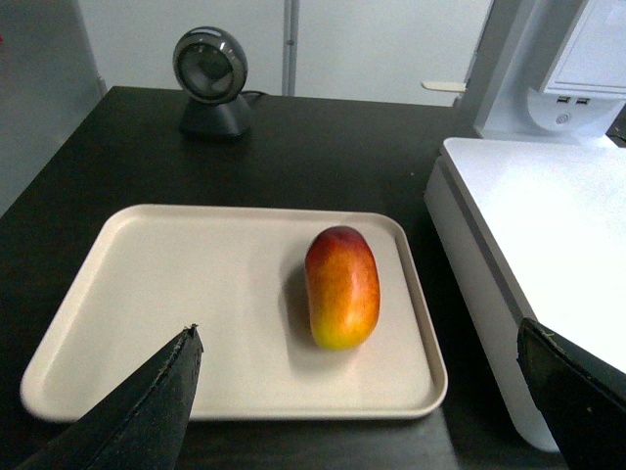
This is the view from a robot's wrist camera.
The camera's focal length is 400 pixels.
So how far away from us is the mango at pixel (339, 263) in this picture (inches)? 12.0 inches.
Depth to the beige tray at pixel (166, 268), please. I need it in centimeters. 36.2 centimeters.
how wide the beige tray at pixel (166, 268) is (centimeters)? 29.8 centimeters.
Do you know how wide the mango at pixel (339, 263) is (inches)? 2.2 inches.
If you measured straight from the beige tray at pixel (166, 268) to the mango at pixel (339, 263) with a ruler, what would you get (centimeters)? 16.6 centimeters.
